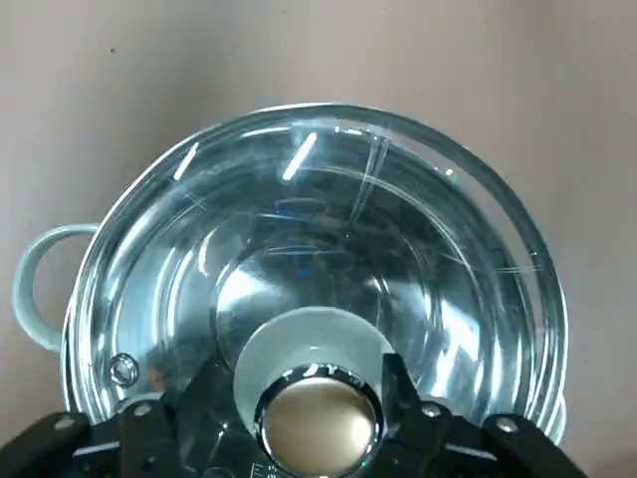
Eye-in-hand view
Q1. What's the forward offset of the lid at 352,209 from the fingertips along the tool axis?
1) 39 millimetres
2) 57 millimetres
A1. 2) 57 millimetres

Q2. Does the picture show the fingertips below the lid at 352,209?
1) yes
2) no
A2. 1) yes

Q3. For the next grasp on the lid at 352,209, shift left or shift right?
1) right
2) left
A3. 1) right

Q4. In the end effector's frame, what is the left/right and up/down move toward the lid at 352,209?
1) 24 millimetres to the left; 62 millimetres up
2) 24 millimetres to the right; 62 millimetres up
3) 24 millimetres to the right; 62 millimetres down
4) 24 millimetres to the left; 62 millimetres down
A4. 2) 24 millimetres to the right; 62 millimetres up

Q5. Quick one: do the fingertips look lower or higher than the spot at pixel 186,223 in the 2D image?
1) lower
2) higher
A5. 1) lower

